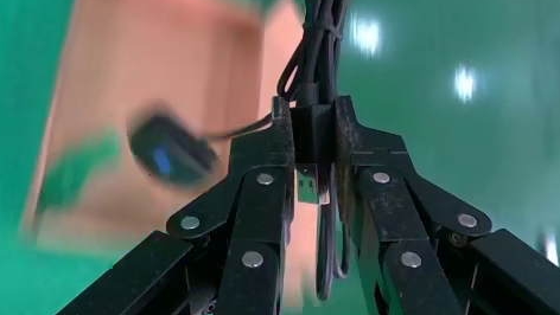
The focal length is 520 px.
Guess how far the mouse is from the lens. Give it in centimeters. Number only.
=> 45
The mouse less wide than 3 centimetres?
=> No.
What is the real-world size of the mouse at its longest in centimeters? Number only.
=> 8
